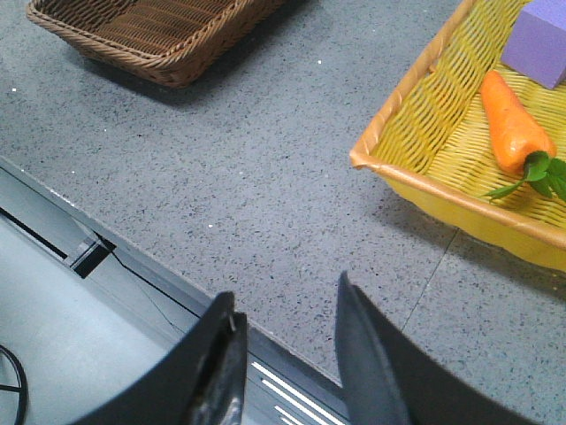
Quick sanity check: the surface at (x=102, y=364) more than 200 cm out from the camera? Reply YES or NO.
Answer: NO
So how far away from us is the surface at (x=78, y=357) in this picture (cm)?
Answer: 125.8 cm
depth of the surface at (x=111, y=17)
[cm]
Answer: 58.0 cm
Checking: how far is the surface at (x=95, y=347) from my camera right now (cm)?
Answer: 126.8 cm
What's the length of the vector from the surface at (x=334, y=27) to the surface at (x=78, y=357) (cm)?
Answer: 116.9 cm
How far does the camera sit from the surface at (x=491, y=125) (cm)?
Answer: 37.0 cm
